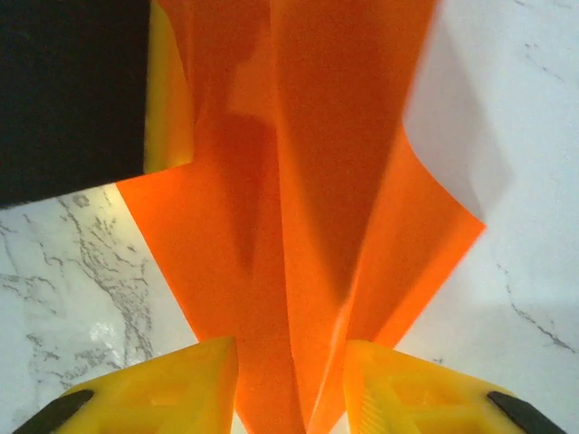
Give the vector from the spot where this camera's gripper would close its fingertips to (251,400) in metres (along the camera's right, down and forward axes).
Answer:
(-0.011, 0.015, 0.007)

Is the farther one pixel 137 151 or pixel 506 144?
pixel 506 144

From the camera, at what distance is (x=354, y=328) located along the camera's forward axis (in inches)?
3.86

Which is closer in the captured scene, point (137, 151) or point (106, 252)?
point (137, 151)

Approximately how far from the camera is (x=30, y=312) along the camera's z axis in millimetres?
108

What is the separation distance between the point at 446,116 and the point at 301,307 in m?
0.070

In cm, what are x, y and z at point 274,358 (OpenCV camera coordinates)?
(-0.4, 3.9, 10.1)

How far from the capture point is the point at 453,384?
0.067 m

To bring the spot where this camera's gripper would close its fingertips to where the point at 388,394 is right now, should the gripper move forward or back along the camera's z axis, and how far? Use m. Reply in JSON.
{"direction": "back", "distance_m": 0.030}

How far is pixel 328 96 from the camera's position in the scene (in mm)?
108

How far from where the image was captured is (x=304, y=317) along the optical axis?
0.331ft

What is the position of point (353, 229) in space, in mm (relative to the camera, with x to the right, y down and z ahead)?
(18, 3, 102)

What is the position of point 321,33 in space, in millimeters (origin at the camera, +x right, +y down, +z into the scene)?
(10, -58, 109)

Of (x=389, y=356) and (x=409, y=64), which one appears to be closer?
(x=389, y=356)

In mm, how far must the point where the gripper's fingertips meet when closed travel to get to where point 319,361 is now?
10

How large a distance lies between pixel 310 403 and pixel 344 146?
74mm

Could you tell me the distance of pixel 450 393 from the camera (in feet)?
0.215

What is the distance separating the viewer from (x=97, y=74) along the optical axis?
60 mm

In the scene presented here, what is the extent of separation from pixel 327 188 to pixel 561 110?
7.0 centimetres

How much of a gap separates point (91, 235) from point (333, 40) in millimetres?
96

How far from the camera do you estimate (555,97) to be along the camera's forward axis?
0.101m

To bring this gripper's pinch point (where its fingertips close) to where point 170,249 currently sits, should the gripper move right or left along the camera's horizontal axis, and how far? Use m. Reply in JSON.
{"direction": "left", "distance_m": 0.036}

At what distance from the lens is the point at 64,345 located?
0.106 m

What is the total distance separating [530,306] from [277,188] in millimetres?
77
